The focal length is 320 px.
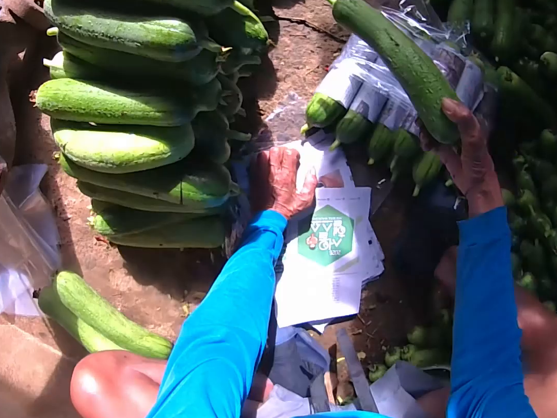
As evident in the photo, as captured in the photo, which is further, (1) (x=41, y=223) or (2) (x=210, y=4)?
(1) (x=41, y=223)

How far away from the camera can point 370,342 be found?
0.717 m

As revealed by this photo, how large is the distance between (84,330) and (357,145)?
2.297 feet

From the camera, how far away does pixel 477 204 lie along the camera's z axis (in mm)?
343

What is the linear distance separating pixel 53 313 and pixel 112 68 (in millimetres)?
564

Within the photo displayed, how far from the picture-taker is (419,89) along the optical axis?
0.332 metres

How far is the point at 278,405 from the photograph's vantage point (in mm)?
446

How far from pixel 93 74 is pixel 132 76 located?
6.7 cm

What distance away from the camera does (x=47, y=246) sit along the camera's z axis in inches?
22.45

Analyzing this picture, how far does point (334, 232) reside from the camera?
24.49 inches

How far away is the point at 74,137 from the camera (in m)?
0.334

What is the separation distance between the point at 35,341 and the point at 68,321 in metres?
0.262

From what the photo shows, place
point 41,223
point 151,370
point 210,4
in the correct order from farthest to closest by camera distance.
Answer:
point 41,223
point 151,370
point 210,4

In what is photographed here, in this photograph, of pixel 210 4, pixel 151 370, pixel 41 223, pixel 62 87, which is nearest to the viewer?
pixel 210 4

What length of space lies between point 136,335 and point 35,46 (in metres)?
0.681

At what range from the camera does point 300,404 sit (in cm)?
46.0

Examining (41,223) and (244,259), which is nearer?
(244,259)

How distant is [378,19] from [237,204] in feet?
1.338

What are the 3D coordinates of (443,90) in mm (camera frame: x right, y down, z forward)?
(193, -138, 317)

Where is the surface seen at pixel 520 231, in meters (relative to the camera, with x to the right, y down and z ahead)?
(0.537, 0.052, 0.551)

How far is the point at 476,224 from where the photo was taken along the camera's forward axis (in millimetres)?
340

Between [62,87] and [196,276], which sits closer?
[62,87]

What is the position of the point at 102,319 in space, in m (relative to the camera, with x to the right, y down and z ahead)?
(-0.362, 0.227, 0.552)
